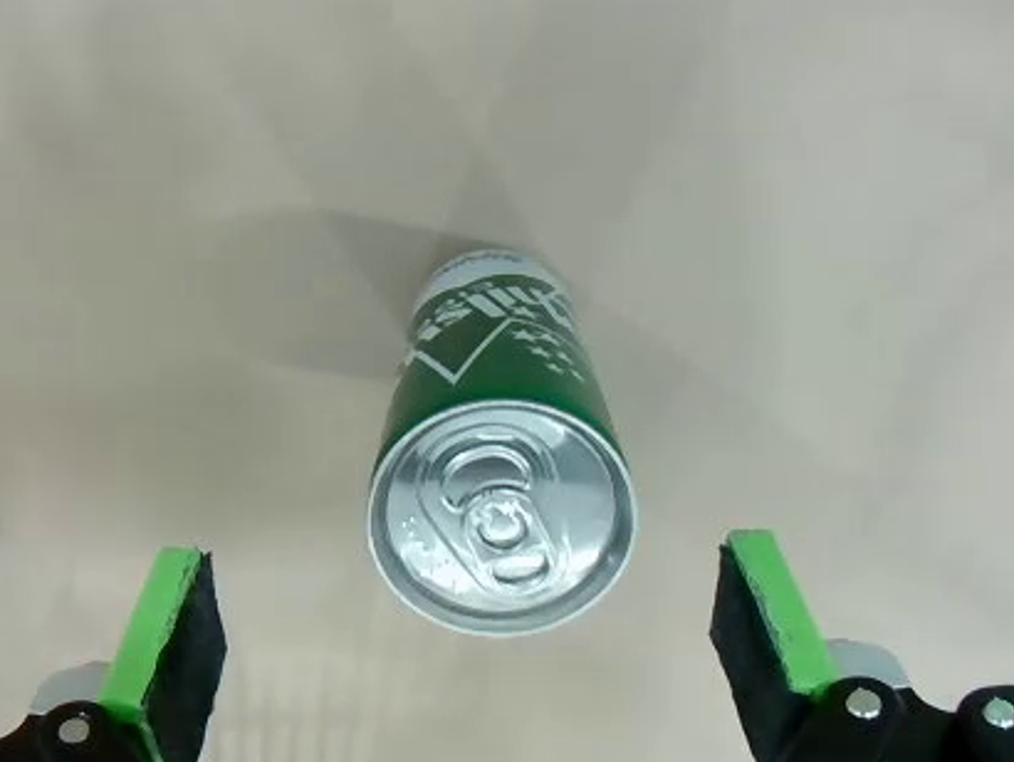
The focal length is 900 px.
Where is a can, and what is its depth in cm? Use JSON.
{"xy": [503, 508], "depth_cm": 16.8}
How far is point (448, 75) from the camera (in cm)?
27.1
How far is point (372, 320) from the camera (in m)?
0.294
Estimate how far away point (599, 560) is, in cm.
17.2
